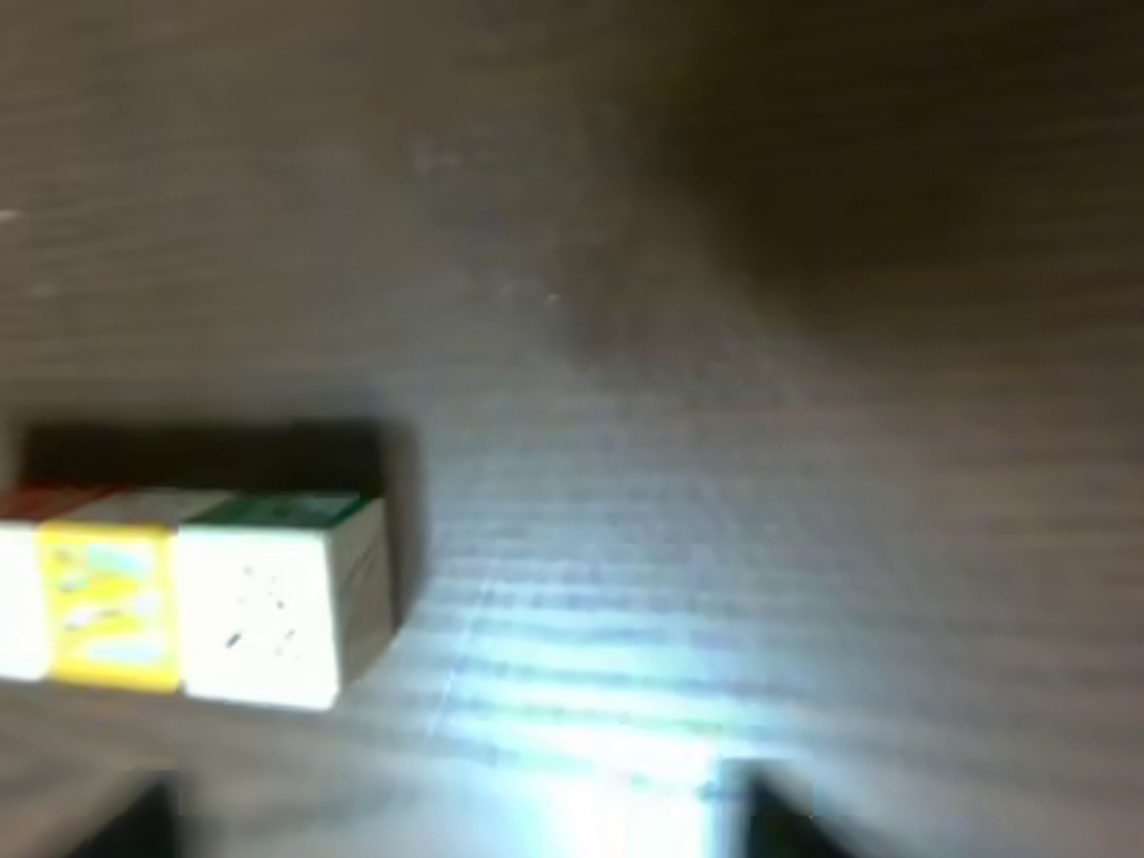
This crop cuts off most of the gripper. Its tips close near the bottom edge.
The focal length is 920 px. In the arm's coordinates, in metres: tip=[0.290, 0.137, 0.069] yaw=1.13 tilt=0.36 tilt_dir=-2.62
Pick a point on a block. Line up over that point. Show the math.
Block: pixel (276, 553)
Going straight down, the gripper lands at: (571, 600)
Offset right in the image ≈ -0.045 m
Offset up in the image ≈ 0.013 m
Image right, in the arm's axes = (cos(yaw), sin(yaw)) = (cos(1.13), sin(1.13)) = (0.427, 0.904)
Image up, in the arm's axes = (-sin(yaw), cos(yaw)) = (-0.904, 0.427)
Move = offset right × image right + offset up × image up = -0.045 × (0.427, 0.904) + 0.013 × (-0.904, 0.427) = (-0.031, -0.035) m
Target = tip + move = (0.290, 0.137) + (-0.031, -0.035) = (0.259, 0.102) m
Distance to move = √((-0.031)² + (-0.035)²) = 0.047 m
Lined up to begin with (within 0.02 m)? 0.047 ≥ 0.02, so no
